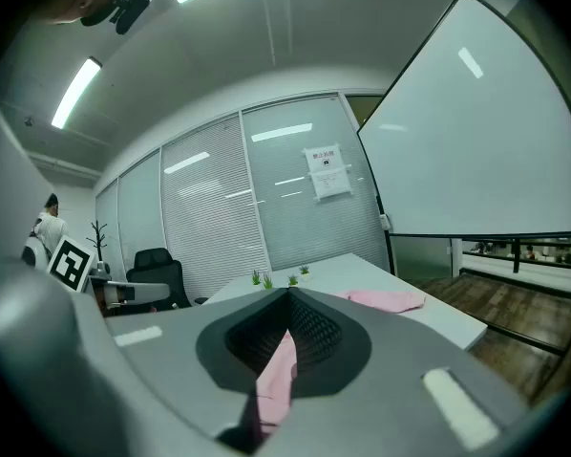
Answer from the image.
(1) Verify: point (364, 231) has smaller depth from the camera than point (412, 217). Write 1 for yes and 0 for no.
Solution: 0
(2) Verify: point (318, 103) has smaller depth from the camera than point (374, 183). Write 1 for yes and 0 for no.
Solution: 0
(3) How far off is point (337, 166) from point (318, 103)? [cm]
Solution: About 75.2 centimetres, straight-line.
